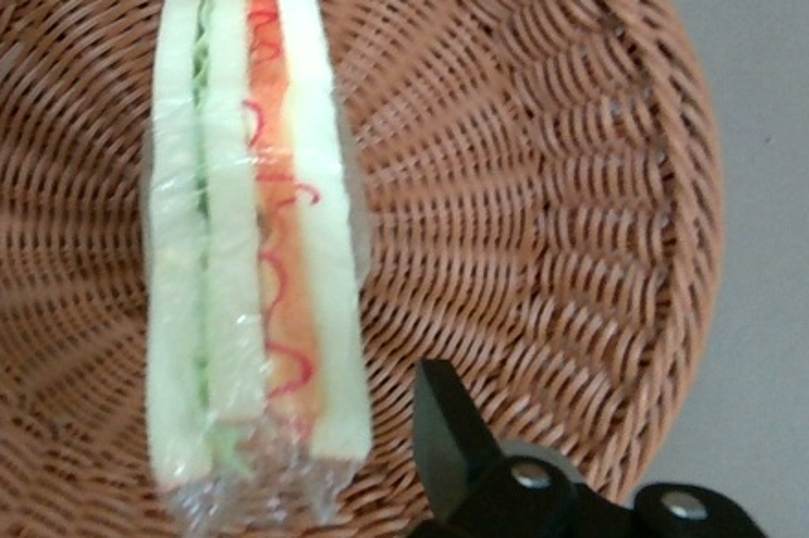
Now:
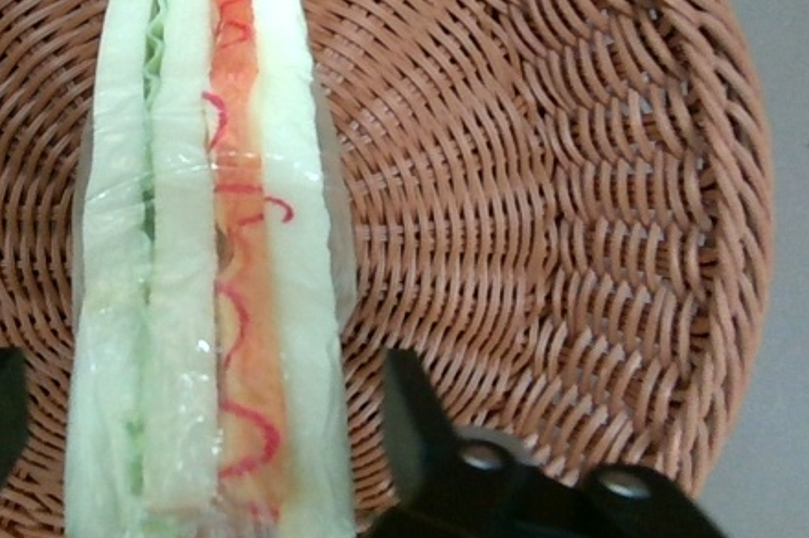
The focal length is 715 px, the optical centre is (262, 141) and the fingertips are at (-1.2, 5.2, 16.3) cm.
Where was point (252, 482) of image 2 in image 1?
[292, 401]
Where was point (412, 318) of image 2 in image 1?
[419, 294]
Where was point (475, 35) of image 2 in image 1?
[470, 48]
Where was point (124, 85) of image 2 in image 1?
[177, 94]
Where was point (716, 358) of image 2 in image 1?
[676, 322]
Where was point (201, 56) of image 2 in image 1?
[240, 70]
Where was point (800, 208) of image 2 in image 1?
[760, 197]
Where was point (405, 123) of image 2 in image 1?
[411, 125]
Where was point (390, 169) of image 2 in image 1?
[398, 164]
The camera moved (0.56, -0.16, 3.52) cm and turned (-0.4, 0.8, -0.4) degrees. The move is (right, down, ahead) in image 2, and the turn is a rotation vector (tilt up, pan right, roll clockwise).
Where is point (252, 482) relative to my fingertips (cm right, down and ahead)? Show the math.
Same point in image 1: (292, 401)
Lens distortion: small
With the camera's turn undone = (292, 401) rotated by (0.4, -0.8, 0.4) degrees = (280, 395)
Disparity in y = 395 − 482 = -87 px
Pixels from centre = 395 − 141 = 254 px
Depth = (focal length × move down − pixels from centre × move ahead) ÷ disparity = (715 × (-0.16) − 254 × 3.52) ÷ (-87) = (-114.4 − 894.08) ÷ (-87) = -1008.48 ÷ (-87) = 11.6 cm
Right of the camera = (x − centre x) × depth ÷ focal length = (252 − 262) × 11.6 ÷ 715 = -0.2 cm
Down from the camera = (y − centre y) × depth ÷ focal length = (482 − 141) × 11.6 ÷ 715 = 5.5 cm
From the fingertips = (right, down, depth) − fingertips = (-0.2, 5.5, 11.6) − (-1.2, 5.2, 16.3) = (1.0, 0.3, -4.7) cm
Between the fingers? maybe
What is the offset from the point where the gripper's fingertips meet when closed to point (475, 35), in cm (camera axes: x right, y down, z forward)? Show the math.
Same point in image 1: (470, 48)
Lens distortion: small, but the shift is too small to rely on once the turn is undone
Estimated depth ≈ 21.6 cm
Right of the camera = (x − centre x) × depth ÷ focal length = (475 − 262) × 21.6 ÷ 715 = 6.4 cm
Down from the camera = (y − centre y) × depth ÷ focal length = (35 − 141) × 21.6 ÷ 715 = -3.2 cm
From the fingertips = (right, down, depth) − fingertips = (6.4, -3.2, 21.6) − (-1.2, 5.2, 16.3) = (7.6, -8.4, 5.3) cm
Between the fingers? no
